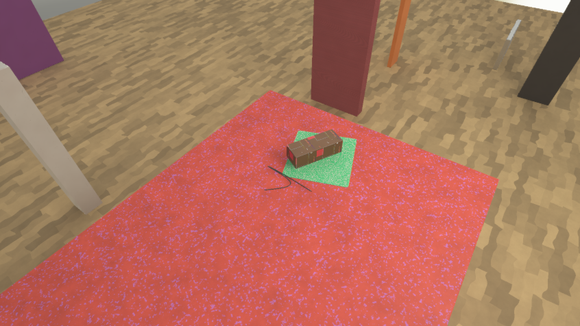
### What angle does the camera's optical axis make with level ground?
Approximately 45 degrees.

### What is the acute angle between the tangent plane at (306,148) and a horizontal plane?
Approximately 1 degree.

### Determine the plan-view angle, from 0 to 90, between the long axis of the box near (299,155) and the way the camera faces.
Approximately 64 degrees.

